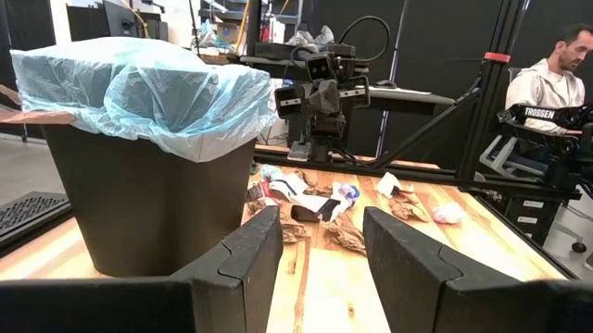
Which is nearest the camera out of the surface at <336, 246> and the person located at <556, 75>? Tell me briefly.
Should be the surface at <336, 246>.
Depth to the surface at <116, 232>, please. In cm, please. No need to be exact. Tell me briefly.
Close to 31 centimeters.
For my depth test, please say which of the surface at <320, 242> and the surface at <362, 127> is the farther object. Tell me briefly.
That's the surface at <362, 127>.
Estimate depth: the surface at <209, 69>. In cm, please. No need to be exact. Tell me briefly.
Estimated at 25 centimeters.
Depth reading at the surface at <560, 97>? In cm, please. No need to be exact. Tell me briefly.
About 172 centimeters.
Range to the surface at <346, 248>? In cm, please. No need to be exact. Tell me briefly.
44 centimeters, roughly.
